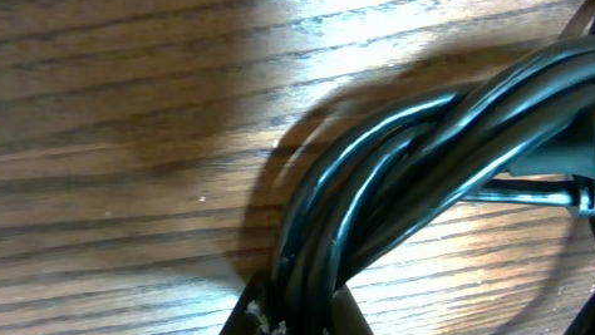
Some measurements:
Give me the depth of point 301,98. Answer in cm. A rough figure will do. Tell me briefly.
The z-distance from the camera to point 301,98 is 8 centimetres.

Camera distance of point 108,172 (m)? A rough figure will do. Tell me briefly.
Seen from the camera, point 108,172 lies at a depth of 0.08 metres.

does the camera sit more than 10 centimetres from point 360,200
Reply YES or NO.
NO

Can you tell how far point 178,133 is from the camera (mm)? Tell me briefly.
The distance between the lens and point 178,133 is 80 millimetres.

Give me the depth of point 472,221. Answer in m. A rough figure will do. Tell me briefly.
The z-distance from the camera to point 472,221 is 0.11 metres.

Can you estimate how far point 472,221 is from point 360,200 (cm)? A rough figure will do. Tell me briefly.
distance from point 360,200 to point 472,221 is roughly 4 centimetres

